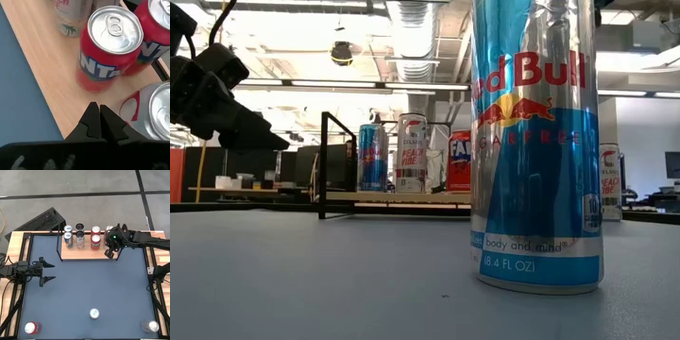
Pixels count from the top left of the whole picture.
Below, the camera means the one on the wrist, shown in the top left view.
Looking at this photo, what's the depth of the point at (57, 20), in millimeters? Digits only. 253
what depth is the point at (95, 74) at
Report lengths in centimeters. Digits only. 17.6
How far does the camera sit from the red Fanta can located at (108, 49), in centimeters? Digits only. 14.1
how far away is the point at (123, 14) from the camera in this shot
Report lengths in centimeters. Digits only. 15.3
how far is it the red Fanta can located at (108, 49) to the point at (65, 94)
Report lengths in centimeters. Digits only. 12.1
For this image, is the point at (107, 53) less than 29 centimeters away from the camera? Yes.
